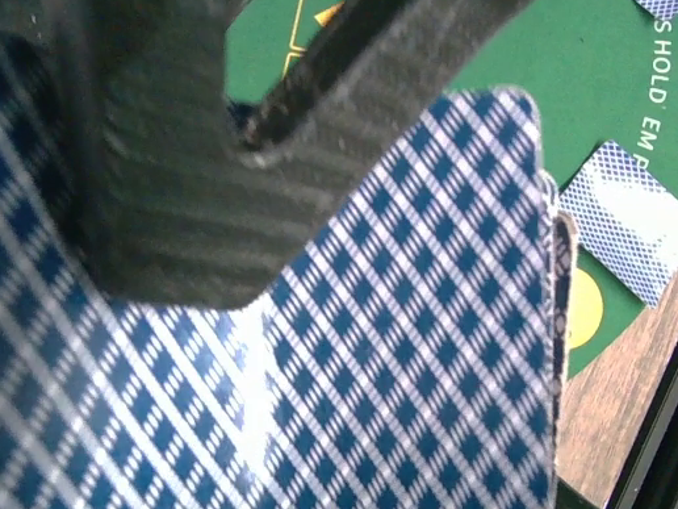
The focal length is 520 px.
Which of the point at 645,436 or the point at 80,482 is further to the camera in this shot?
the point at 645,436

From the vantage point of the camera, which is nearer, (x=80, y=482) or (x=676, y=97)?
(x=80, y=482)

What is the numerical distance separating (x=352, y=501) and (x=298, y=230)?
2.6 centimetres

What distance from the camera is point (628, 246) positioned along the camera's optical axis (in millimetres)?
299

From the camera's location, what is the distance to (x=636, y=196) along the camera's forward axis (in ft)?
0.986

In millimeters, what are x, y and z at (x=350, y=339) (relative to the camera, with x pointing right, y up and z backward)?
(1, -8, -48)

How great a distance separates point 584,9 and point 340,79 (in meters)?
0.331

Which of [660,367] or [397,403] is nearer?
[397,403]

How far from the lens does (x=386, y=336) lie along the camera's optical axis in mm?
48

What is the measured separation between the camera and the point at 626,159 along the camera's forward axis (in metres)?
0.300

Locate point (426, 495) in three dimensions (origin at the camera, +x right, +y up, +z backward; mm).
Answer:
(8, -22, -48)

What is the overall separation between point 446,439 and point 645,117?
0.331 metres

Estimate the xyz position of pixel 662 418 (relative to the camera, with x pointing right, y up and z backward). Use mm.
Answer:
(196, -99, -315)

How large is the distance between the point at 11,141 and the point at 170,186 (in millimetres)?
12

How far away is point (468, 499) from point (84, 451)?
0.109ft

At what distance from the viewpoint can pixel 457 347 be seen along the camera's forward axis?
48 mm

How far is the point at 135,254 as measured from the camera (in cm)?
3.9

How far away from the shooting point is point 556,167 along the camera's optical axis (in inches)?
11.95

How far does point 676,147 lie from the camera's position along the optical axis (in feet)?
1.023

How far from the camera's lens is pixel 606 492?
306 mm
